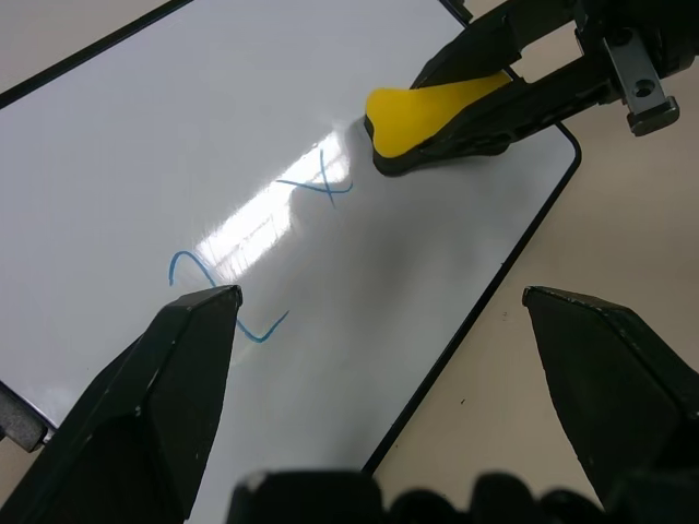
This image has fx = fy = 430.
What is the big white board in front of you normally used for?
Writing and drawing with markers

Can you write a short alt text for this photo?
A robot gripper holds a yellow and black object over a whiteboard with blue marker strokes on it.

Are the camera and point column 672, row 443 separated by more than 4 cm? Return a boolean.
true

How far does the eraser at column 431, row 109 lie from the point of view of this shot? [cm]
18.7

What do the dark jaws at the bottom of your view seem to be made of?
They look like they're made of dark plastic or rubber.

